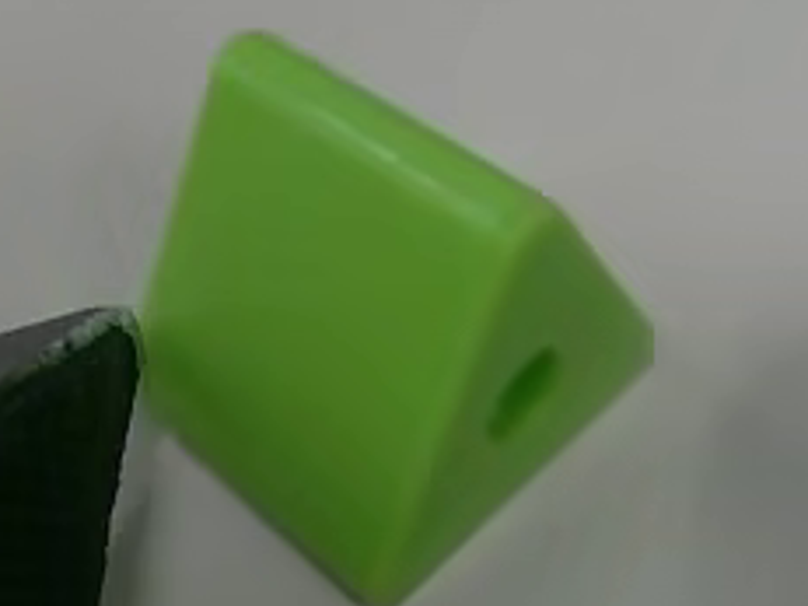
<question>Give a pixel on a light green block, and its distance along the optical axis in inches.</question>
<answer>x=365, y=306, 4 in</answer>
